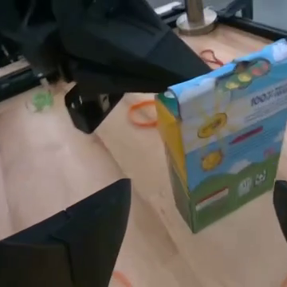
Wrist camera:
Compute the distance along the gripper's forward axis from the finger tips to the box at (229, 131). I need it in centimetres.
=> 3.5
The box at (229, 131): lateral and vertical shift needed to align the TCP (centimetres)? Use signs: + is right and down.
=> [+1.4, -1.4]
